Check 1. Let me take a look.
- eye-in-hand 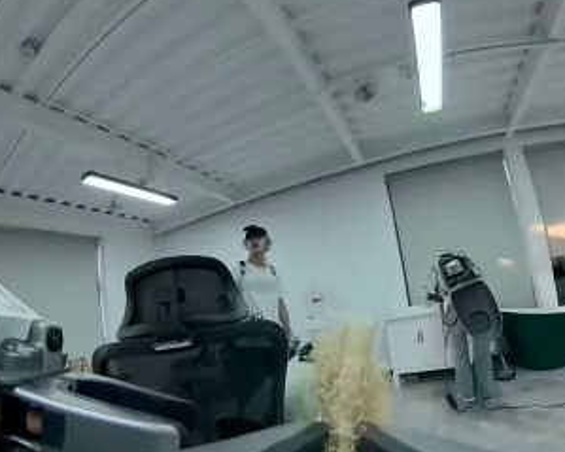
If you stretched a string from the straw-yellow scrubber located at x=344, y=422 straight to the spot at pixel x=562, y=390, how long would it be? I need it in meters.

2.66

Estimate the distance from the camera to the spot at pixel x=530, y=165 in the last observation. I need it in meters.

2.73

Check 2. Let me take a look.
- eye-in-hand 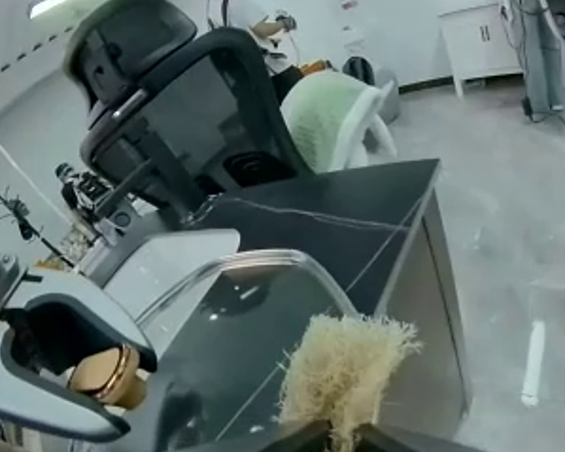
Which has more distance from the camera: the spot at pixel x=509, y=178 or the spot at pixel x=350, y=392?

spot at pixel x=509, y=178

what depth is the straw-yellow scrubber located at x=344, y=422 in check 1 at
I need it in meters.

0.08

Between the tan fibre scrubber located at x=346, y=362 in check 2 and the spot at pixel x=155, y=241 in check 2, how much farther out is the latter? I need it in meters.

0.50

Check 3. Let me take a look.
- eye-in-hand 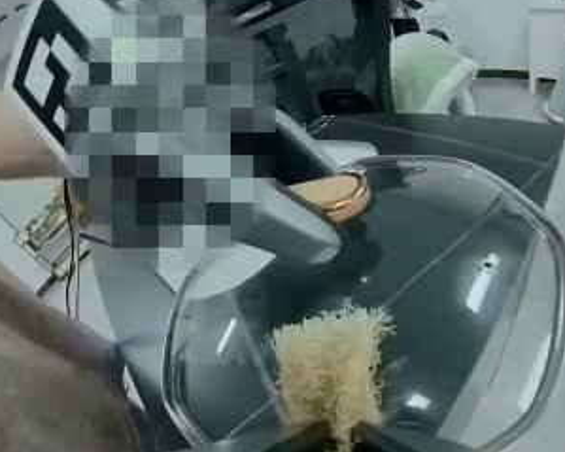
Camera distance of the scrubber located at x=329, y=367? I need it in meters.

0.10

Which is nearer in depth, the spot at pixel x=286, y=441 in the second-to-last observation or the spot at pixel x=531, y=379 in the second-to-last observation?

spot at pixel x=286, y=441 in the second-to-last observation

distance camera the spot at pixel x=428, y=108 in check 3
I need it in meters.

0.79

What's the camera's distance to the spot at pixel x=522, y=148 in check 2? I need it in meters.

1.29

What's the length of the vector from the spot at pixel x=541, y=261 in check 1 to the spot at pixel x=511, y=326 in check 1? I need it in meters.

0.98

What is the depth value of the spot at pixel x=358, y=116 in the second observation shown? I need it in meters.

0.82

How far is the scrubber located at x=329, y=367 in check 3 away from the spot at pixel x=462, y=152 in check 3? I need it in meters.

0.28

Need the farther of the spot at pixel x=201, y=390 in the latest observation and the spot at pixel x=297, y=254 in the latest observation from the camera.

spot at pixel x=201, y=390 in the latest observation

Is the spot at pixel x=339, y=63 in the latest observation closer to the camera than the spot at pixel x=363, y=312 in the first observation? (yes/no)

yes

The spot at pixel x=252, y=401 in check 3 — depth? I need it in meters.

0.17

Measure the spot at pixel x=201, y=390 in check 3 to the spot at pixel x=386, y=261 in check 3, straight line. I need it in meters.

0.17

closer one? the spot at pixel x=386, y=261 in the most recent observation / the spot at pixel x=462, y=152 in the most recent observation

spot at pixel x=386, y=261 in the most recent observation

